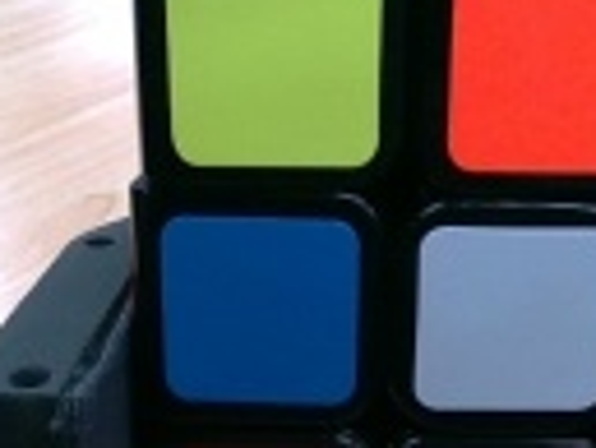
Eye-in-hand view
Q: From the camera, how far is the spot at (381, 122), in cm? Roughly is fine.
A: Roughly 8 centimetres.
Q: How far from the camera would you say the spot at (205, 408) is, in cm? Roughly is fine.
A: Roughly 9 centimetres.
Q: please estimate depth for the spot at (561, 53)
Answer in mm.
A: Roughly 77 millimetres.
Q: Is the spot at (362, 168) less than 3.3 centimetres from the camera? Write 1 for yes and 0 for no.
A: 0
